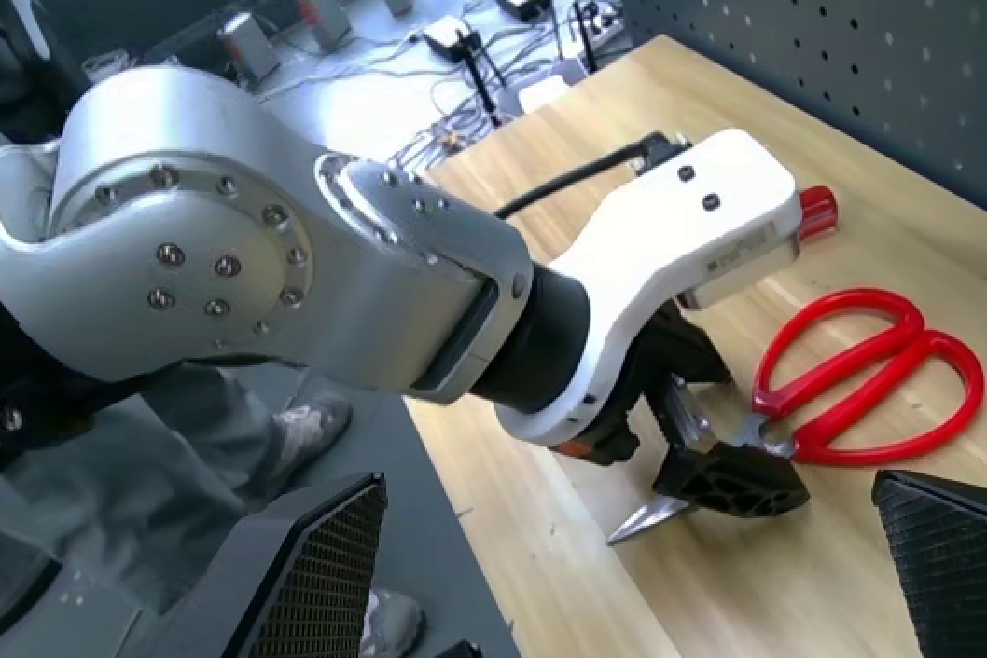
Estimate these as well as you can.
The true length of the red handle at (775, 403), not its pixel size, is 7.5 centimeters.
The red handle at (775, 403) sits 31.3 centimeters from the camera.
